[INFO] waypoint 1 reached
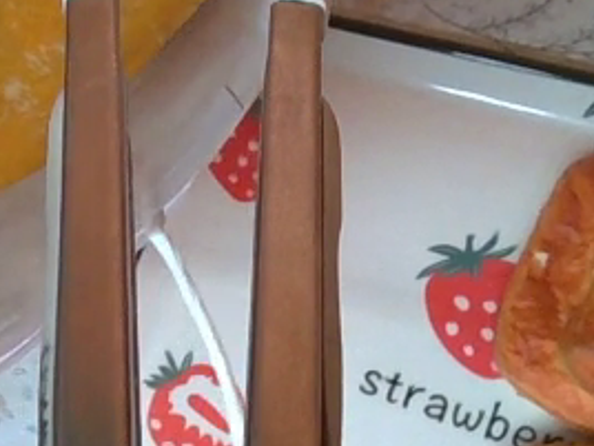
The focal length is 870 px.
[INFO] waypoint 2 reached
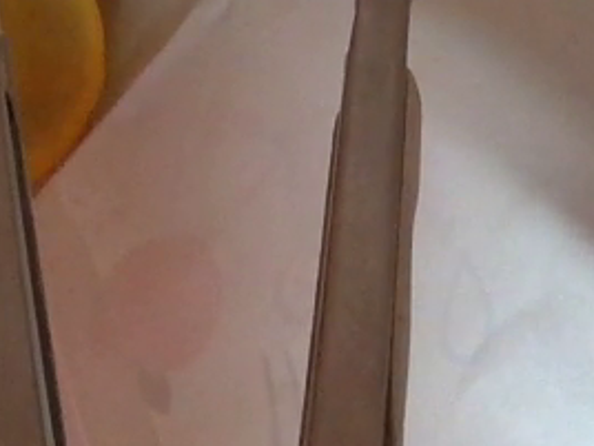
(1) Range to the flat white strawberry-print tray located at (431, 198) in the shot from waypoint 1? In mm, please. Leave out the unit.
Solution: 417
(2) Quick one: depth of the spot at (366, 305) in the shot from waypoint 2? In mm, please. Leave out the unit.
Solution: 95
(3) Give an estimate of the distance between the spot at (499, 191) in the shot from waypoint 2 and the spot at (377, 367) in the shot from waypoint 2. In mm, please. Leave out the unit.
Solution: 100
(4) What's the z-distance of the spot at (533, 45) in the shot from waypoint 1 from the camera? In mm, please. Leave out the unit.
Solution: 439
